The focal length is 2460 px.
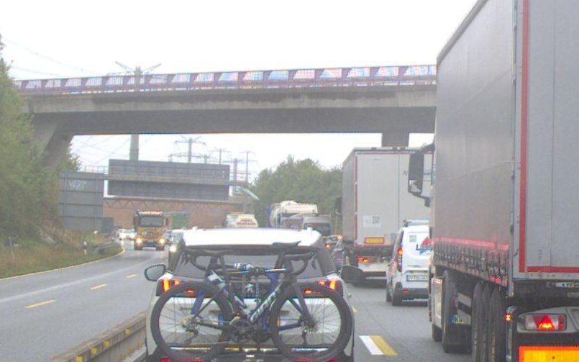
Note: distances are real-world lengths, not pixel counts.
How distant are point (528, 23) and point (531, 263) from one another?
6.54 ft

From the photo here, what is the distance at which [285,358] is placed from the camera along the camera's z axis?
20011mm

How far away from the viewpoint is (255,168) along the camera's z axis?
2012 centimetres

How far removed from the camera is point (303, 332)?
20.3 meters

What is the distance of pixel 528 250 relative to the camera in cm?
2076

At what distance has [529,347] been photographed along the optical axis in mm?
20185

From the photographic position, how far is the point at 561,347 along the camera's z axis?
818 inches

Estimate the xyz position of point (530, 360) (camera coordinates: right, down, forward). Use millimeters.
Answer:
(2023, 1499, 20617)

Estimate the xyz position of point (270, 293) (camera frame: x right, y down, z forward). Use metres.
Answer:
(-0.16, 0.93, 20.50)

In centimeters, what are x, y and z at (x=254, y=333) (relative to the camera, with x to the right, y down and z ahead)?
(-29, 122, 1994)

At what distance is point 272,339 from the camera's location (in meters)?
19.8

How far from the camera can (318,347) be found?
67.6 ft

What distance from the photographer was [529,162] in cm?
2073
